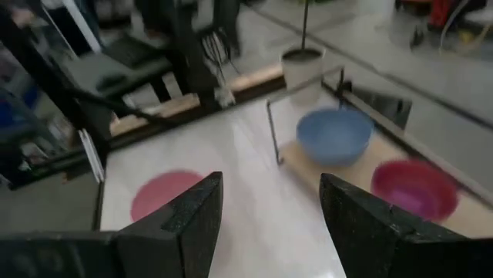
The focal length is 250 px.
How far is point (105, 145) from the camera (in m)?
0.765
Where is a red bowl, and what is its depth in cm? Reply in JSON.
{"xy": [410, 184], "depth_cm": 43.6}
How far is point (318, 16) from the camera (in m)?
3.782
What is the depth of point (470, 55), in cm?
232.6
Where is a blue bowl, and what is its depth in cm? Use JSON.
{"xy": [334, 131], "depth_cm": 55.7}
